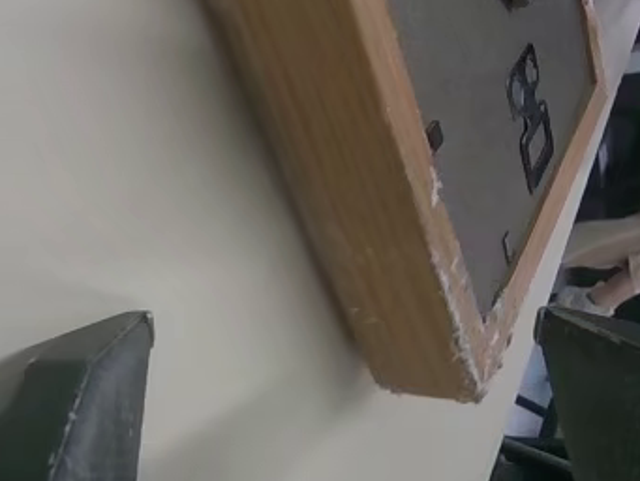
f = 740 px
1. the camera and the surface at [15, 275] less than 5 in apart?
yes
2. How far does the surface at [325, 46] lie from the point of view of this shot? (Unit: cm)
The estimated depth of the surface at [325, 46] from the camera is 10.6 cm.
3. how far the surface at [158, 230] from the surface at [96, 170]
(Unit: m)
The segment joining the surface at [158, 230] and the surface at [96, 170] has a length of 0.013 m.
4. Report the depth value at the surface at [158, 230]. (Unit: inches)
In camera coordinates, the surface at [158, 230] has a depth of 4.1 in.
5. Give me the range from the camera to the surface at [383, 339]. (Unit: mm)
The surface at [383, 339] is at a depth of 137 mm.
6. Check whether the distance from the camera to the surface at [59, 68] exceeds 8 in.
no
